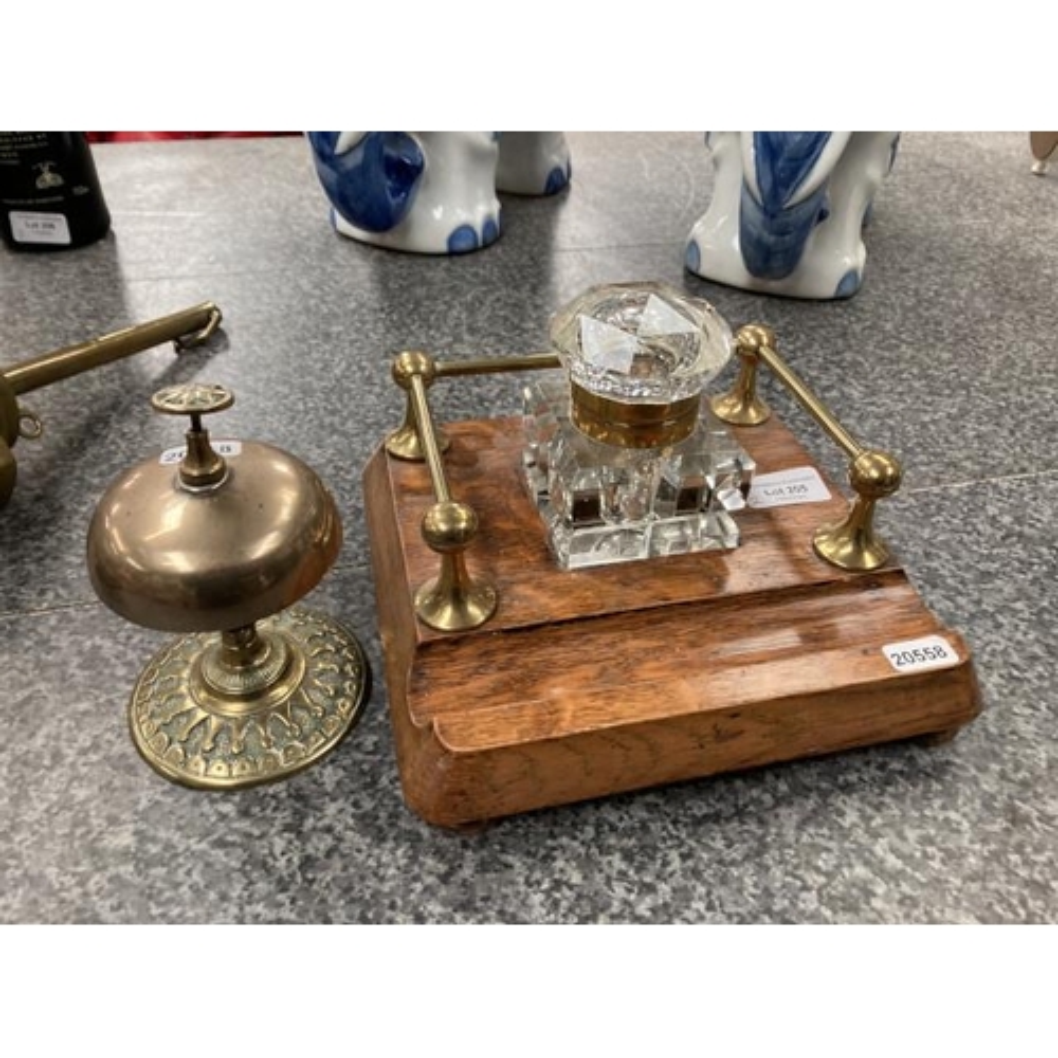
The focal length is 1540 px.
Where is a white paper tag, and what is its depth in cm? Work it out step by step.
Location: (921, 654)
Endpoints: (885, 654), (955, 652)
Apparent span = √((955 − 885)² + (654 − 652)²) = 70 px
True span ≈ 2.4 cm
Distance from the camera = focal length × true span / apparent span = 1540 × 2.4 / 70 = 52.8 cm
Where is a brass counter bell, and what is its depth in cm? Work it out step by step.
Location: (229, 604)
Endpoints: (183, 388), (263, 781)
Apparent span = √((263 − 183)² + (781 − 388)²) = 401 px
True span ≈ 12.6 cm
Distance from the camera = focal length × true span / apparent span = 1540 × 12.6 / 401 = 48.4 cm
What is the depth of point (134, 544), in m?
0.466
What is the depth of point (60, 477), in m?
0.686
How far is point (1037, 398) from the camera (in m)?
0.769
